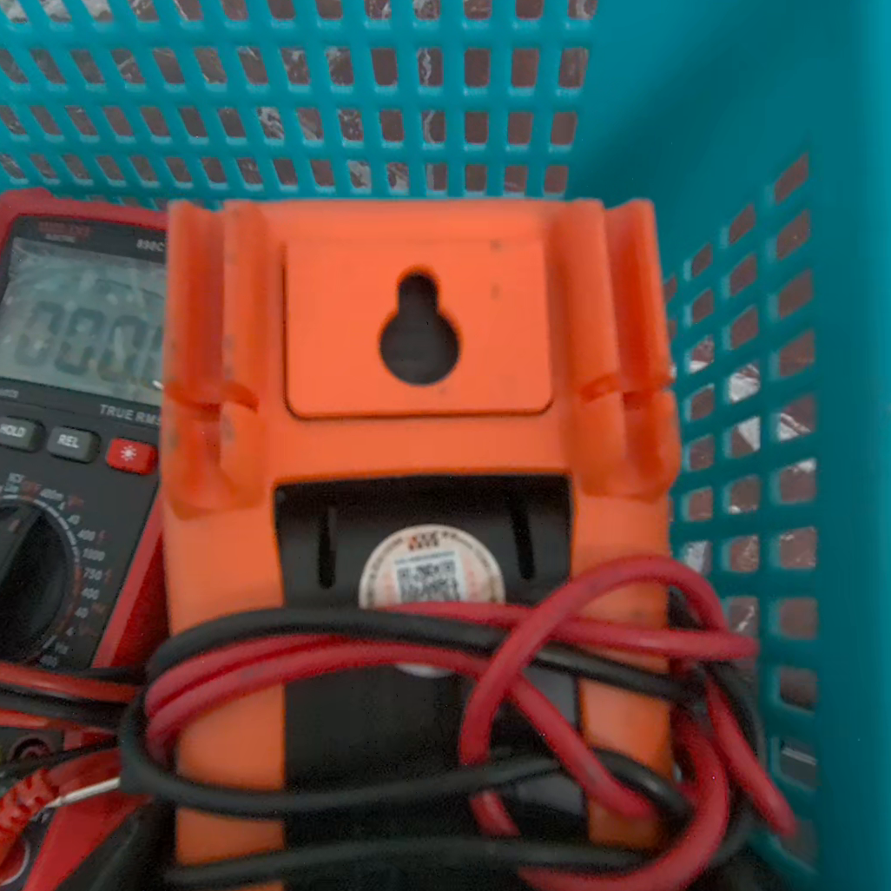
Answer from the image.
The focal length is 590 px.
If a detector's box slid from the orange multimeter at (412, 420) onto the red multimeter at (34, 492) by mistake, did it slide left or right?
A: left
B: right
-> A: left
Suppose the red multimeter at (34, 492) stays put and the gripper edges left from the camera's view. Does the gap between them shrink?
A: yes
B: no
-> A: yes
